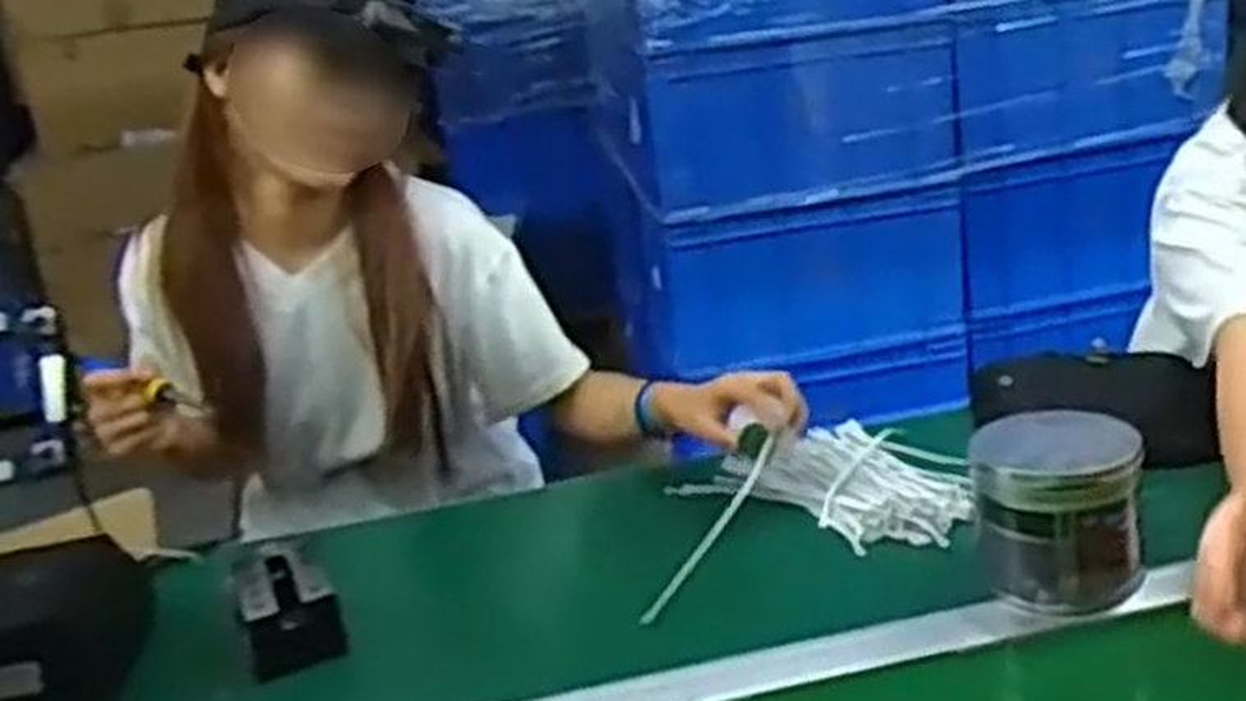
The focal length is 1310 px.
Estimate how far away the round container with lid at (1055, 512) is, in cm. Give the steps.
Opposite edges: (1055, 410), (1055, 615)
Actual span: about 16.1 cm
Apparent span = 615 - 410 = 205 px
Distance = focal length * actual span / apparent span = 1310 * 16.1 / 205 = 102.9 cm
